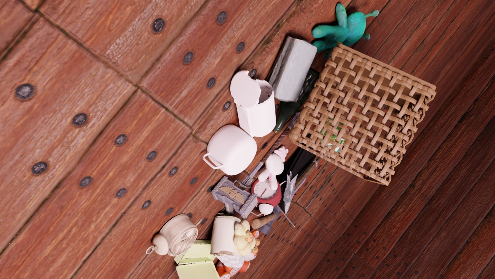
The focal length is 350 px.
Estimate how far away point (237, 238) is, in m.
0.91
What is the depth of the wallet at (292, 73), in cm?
75.3
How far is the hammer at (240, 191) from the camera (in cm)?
88.9
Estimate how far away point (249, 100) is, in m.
0.65
